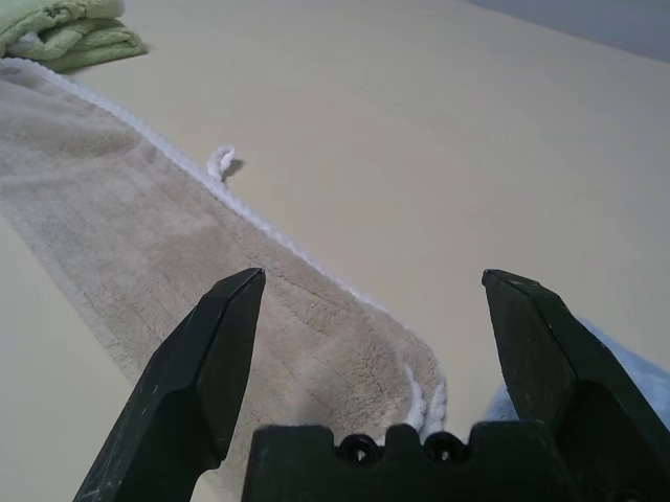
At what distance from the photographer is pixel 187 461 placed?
78 millimetres

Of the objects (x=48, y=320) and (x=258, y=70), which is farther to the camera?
(x=258, y=70)

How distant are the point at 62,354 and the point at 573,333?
0.214 m

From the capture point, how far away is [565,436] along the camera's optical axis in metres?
0.080

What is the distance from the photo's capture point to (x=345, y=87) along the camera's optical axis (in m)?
0.499

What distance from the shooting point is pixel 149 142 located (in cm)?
33.8

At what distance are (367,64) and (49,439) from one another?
0.555 m

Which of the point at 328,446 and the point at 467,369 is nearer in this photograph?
the point at 328,446

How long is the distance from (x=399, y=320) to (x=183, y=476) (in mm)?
177

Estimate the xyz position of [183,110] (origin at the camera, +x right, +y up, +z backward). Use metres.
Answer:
(-0.141, 0.137, -0.397)

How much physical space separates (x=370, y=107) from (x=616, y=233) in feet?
0.899

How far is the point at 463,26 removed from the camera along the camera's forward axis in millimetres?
788

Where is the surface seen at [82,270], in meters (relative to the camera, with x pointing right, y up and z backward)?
(-0.140, -0.011, -0.231)

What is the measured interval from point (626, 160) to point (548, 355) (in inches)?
18.93

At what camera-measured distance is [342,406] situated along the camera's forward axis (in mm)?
196

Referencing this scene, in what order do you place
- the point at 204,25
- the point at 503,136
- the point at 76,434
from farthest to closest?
the point at 204,25 → the point at 503,136 → the point at 76,434

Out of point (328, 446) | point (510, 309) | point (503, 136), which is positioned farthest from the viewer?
point (503, 136)

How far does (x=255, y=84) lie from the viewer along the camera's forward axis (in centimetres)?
47.0

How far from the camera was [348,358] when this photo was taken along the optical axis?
8.50 inches

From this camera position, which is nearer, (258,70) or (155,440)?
(155,440)

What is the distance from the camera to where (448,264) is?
0.926ft

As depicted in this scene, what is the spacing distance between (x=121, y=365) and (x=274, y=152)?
0.225m

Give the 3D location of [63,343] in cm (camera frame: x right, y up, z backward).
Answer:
(-13.1, -4.5, -20.0)
